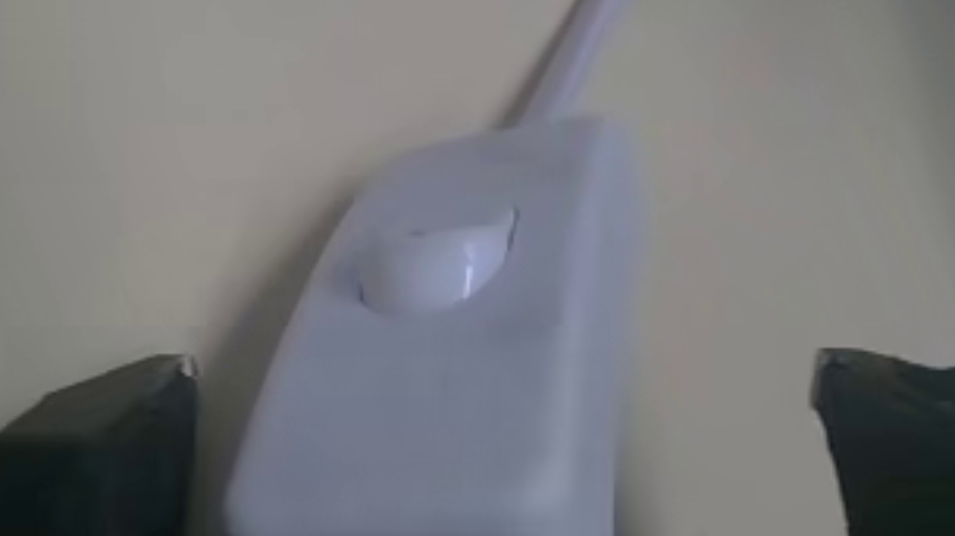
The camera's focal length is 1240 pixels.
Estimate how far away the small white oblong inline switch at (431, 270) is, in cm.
10.1
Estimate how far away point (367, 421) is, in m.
0.09
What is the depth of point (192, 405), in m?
0.10
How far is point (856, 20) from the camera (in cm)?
19.6
